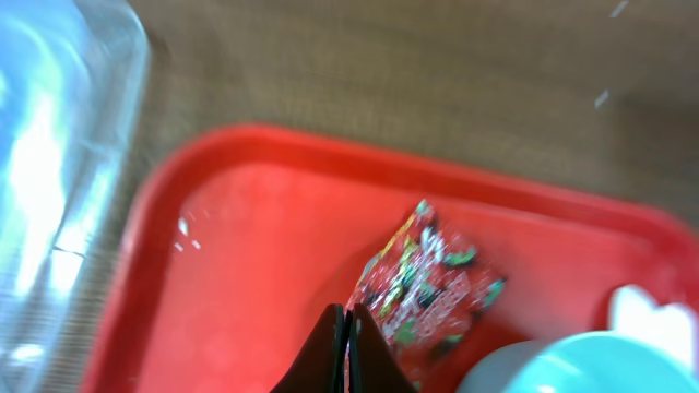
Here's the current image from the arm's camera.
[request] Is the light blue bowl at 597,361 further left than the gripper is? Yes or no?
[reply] No
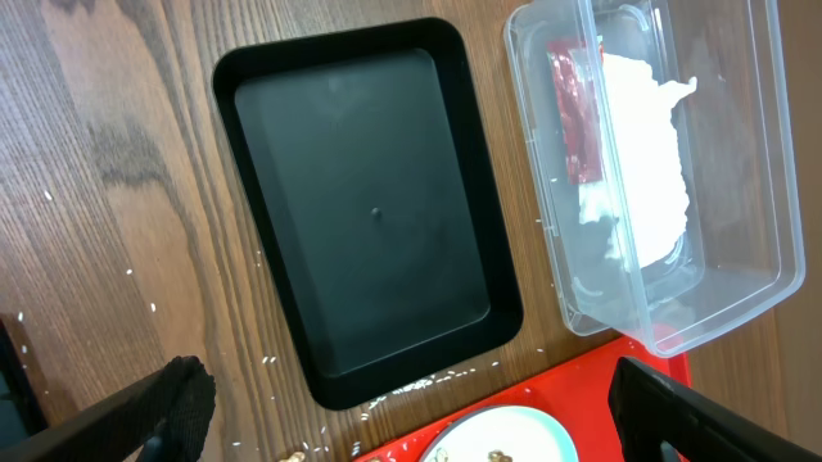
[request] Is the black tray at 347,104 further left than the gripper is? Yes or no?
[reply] Yes
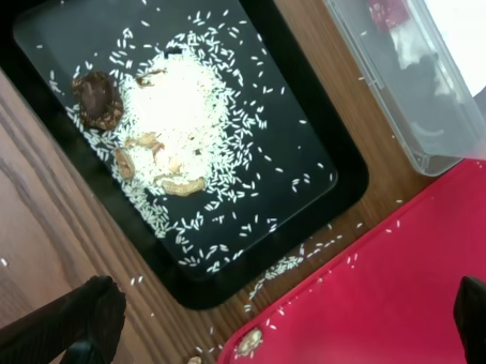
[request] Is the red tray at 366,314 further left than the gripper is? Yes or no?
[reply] No
